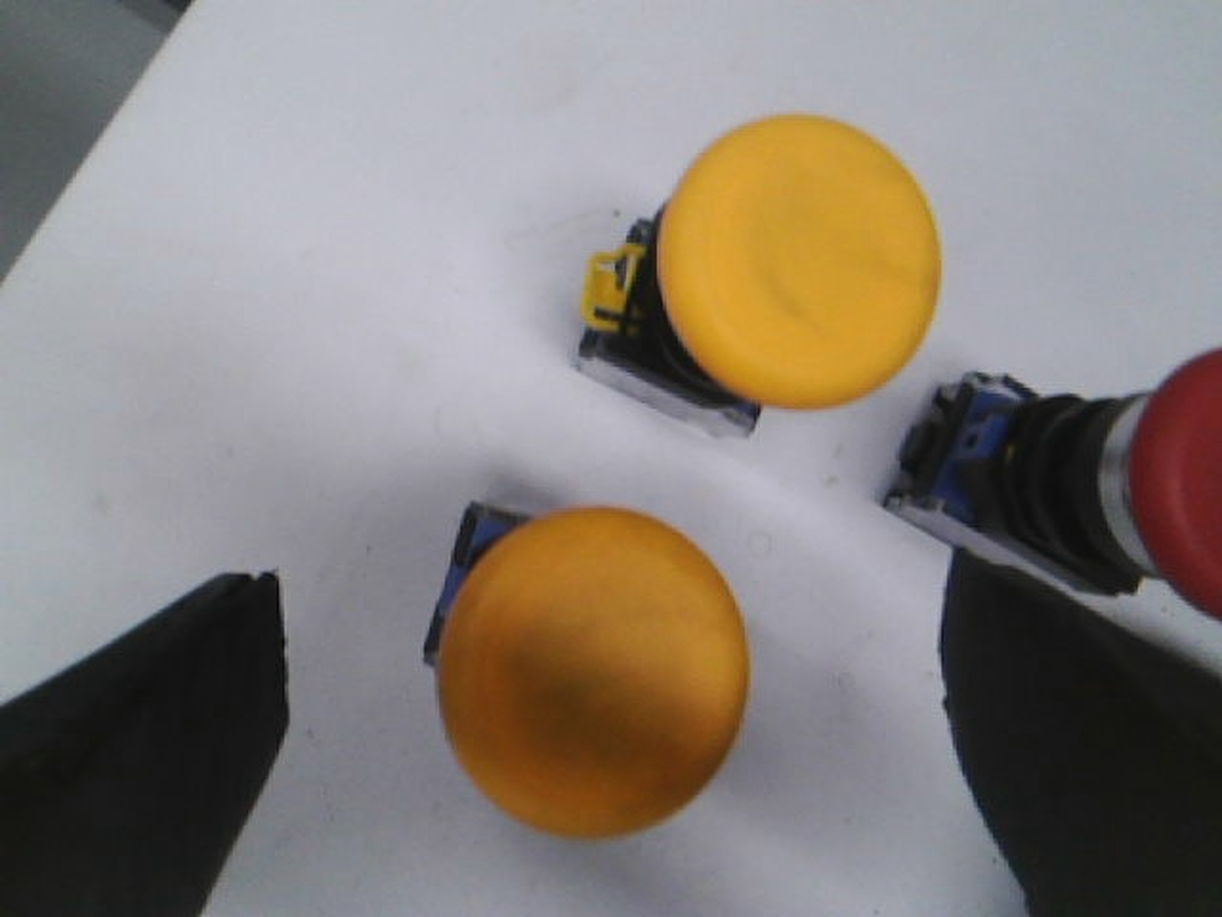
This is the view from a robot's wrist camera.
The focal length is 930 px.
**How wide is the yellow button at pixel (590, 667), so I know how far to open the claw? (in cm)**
Best guess: 3.9 centimeters.

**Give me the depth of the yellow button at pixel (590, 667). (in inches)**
I'd estimate 4.4 inches.

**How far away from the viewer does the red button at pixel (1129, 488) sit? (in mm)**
I'd estimate 132 millimeters.

